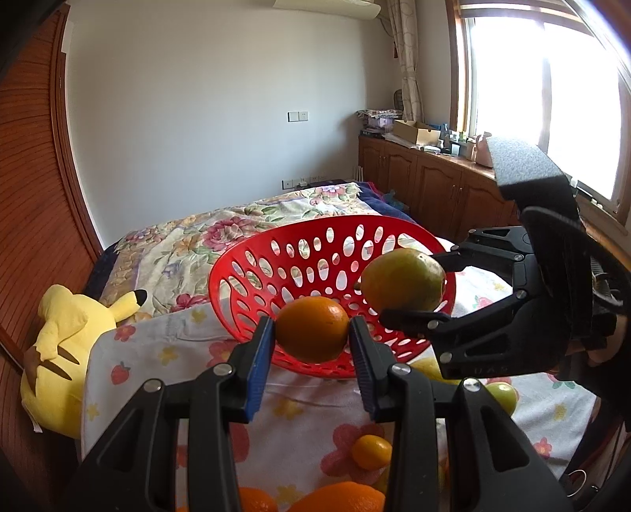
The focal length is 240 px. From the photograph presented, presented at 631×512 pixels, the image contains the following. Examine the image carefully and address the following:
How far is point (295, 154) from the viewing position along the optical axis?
6.244 feet

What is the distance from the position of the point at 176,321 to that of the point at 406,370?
0.316 metres

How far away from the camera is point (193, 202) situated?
1792mm

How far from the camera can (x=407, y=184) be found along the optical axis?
1648mm

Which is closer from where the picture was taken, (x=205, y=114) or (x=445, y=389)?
(x=445, y=389)

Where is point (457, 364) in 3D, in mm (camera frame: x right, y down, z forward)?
(77, 55, 105)

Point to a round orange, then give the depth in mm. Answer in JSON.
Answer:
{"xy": [312, 329], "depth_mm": 110}

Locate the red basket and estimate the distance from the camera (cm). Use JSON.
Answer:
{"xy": [252, 268], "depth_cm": 28.1}

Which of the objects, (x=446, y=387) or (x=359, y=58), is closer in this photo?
(x=446, y=387)

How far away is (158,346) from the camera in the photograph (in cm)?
25.7

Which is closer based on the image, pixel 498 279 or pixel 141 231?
pixel 498 279

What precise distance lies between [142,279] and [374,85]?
7.498 feet

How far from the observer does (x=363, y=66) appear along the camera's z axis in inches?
62.95

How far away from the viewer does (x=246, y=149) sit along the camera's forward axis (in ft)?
5.670

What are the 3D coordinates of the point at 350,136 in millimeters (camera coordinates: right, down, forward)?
(335, -1133, 1973)

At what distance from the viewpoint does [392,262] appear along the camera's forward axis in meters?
0.173

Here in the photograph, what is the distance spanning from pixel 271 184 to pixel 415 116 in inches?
53.73

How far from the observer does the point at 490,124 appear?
1236 millimetres

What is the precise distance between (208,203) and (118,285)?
1.313m

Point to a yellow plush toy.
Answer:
[59,355]
